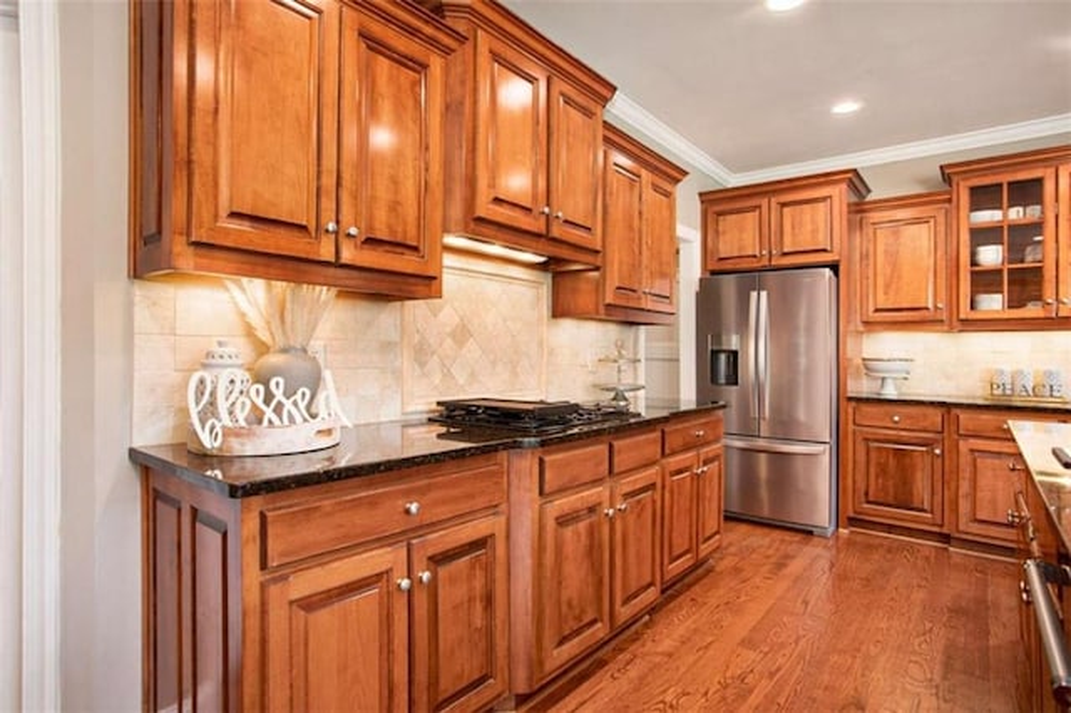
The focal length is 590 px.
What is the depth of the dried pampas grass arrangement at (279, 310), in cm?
181.0
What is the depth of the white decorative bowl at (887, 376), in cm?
419.1
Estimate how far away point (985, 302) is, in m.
3.803
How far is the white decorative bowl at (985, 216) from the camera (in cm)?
380.8
